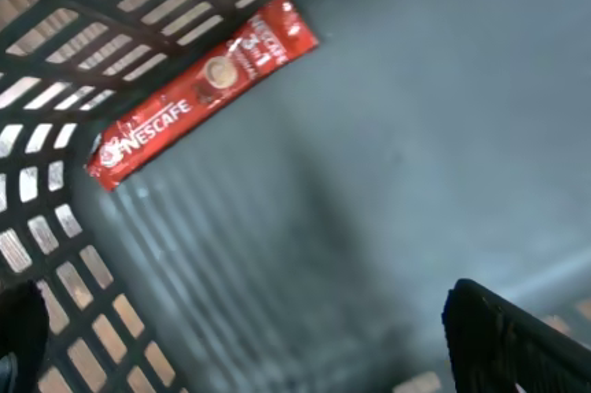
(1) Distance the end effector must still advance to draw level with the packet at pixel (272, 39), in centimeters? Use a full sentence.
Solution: The remaining forward travel before the fingers are even with the packet at pixel (272, 39) is 17.8cm.
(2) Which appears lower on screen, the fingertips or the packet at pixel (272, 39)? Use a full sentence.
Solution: The fingertips are lower in the picture.
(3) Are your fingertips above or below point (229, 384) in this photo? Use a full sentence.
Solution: The fingertips appear above point (229, 384) in the photo.
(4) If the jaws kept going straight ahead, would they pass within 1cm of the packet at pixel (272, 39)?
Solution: nope
